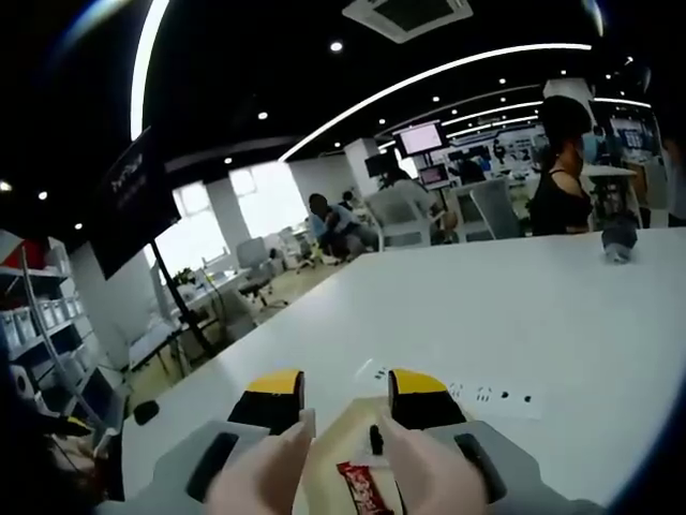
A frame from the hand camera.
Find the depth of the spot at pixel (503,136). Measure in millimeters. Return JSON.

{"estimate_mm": 3943}

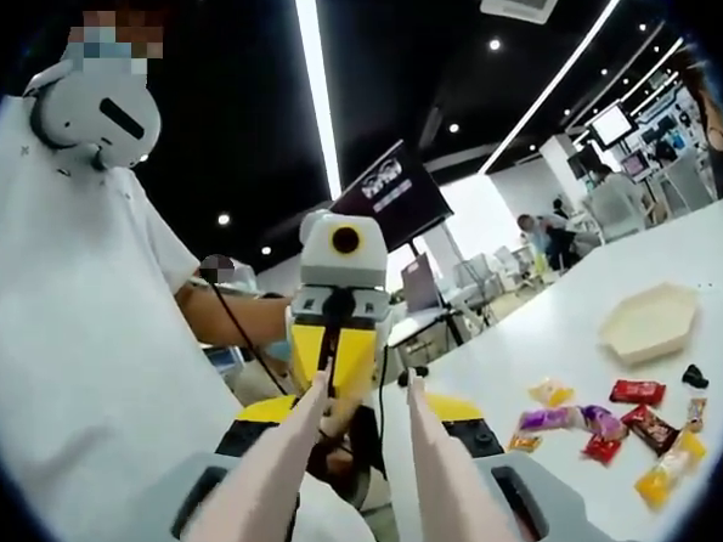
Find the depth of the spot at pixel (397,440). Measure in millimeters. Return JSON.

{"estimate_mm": 396}

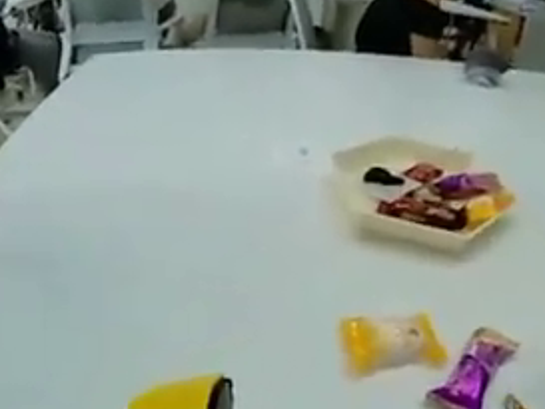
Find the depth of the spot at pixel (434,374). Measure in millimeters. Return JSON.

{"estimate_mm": 274}

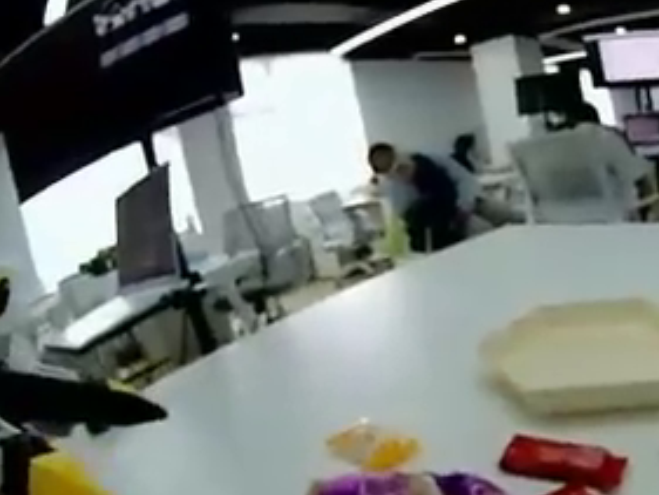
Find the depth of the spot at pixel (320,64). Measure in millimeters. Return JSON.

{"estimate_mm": 5686}

